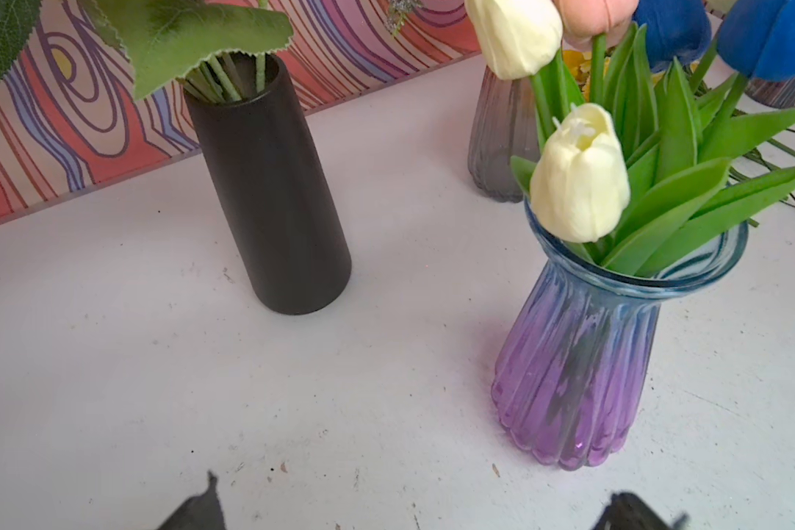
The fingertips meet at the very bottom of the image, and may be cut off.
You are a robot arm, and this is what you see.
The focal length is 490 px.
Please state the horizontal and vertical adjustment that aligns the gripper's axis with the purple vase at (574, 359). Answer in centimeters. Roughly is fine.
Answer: Right 10 cm, then down 9 cm.
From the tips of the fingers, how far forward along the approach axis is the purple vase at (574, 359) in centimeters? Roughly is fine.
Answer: 16 cm.
